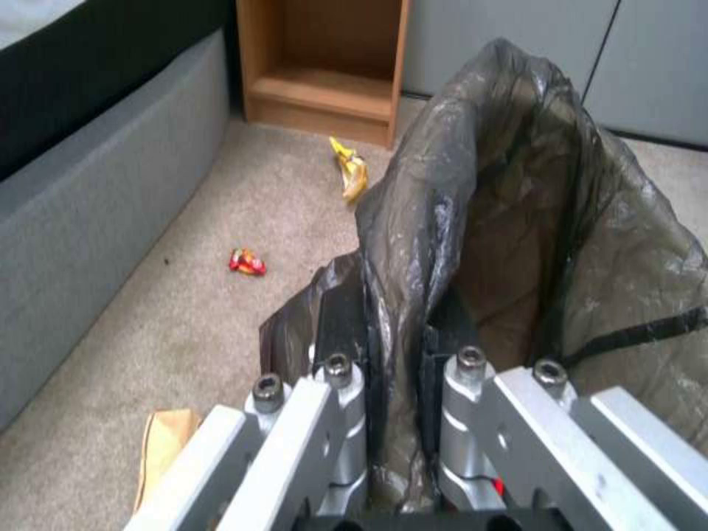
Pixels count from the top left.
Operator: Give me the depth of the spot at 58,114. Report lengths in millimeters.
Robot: 400 millimeters
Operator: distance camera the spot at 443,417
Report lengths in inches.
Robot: 3.9 inches
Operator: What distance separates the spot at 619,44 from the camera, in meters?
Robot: 0.913 meters
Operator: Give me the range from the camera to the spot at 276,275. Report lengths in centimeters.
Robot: 58.8 centimeters
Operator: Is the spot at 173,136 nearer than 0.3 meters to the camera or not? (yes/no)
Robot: No
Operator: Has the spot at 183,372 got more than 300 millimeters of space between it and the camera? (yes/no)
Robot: Yes
